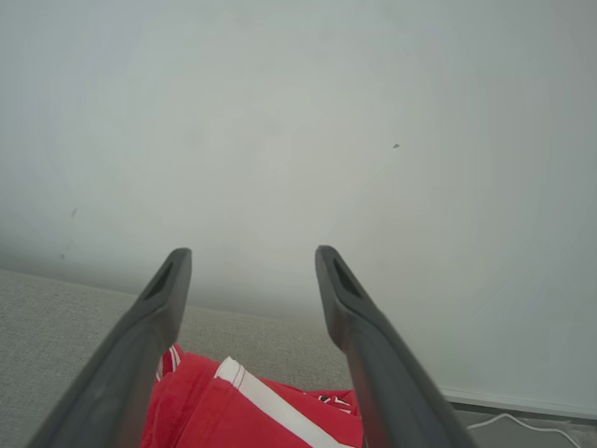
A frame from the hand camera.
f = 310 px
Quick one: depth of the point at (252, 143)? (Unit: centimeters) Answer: 40.2 centimeters
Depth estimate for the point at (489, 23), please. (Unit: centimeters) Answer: 38.4 centimeters
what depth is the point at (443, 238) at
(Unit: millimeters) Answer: 487 millimeters
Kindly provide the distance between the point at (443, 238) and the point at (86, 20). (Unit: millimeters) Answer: 550 millimeters
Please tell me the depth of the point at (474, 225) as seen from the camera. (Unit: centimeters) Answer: 48.0 centimeters
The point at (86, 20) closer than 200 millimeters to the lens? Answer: Nope
